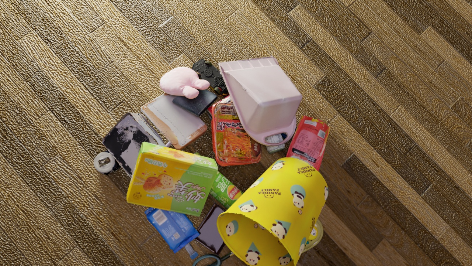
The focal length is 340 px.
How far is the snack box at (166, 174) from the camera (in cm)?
92.1
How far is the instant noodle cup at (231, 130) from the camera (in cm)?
102.7
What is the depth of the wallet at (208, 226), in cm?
101.6
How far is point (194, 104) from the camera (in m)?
1.049
